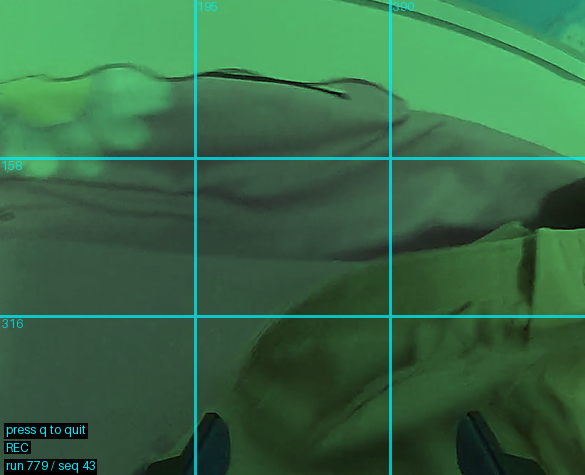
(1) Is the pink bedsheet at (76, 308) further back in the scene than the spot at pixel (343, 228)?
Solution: No
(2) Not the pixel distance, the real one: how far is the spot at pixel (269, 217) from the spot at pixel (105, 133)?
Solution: Around 5.2 in
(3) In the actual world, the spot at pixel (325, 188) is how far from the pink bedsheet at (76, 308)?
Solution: Around 7.2 in
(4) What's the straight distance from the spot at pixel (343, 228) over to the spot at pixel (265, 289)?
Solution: Around 4.1 in
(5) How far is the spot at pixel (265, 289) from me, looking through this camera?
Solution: Around 9.4 in
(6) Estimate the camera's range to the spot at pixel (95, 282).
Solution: Around 8.7 in
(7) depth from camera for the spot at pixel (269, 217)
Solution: Around 12.3 in
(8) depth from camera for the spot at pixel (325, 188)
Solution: Around 12.1 in
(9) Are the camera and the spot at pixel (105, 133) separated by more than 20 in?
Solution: No
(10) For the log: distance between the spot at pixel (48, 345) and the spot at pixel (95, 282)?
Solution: Around 1.8 in
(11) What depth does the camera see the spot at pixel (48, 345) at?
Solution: Around 7.3 in
